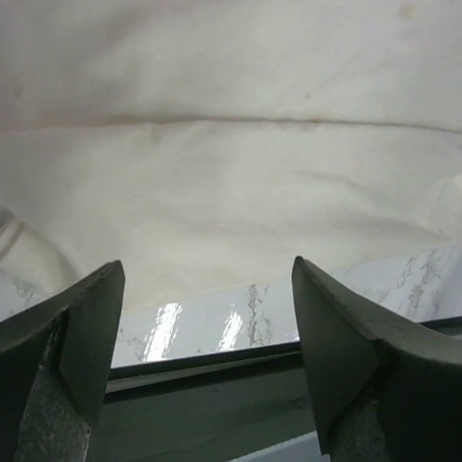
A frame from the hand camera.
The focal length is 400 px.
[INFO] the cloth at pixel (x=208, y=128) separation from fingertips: 10.2 centimetres
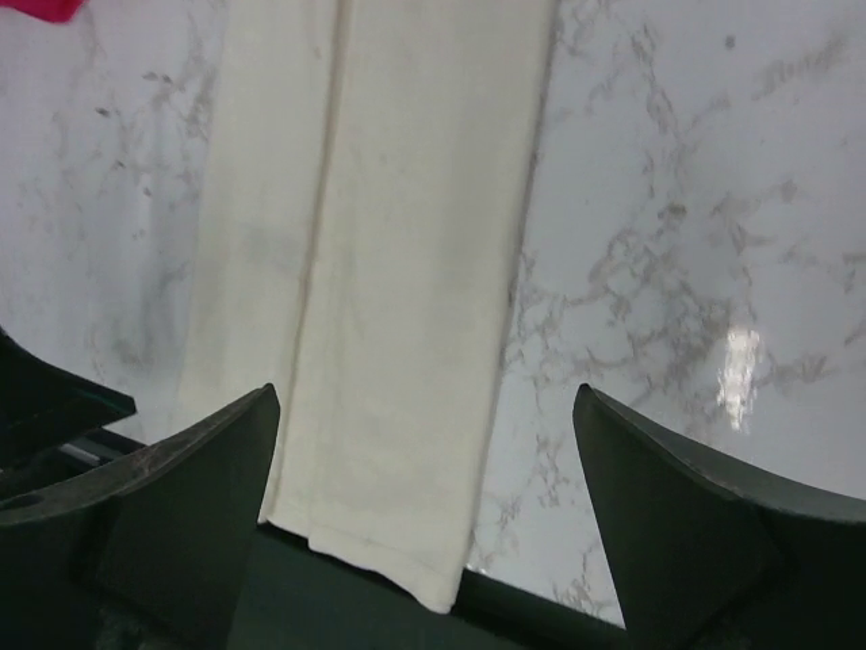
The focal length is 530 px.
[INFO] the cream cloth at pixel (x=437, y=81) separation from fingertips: 23.6 centimetres
